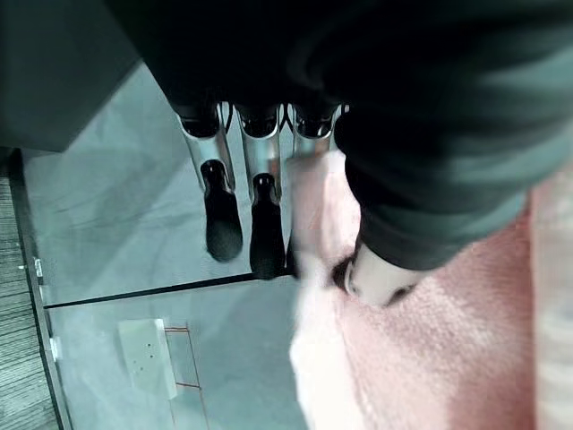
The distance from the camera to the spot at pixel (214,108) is 11 centimeters.
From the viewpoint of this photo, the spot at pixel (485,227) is 7 centimeters away.
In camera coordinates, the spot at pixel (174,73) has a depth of 8 centimeters.
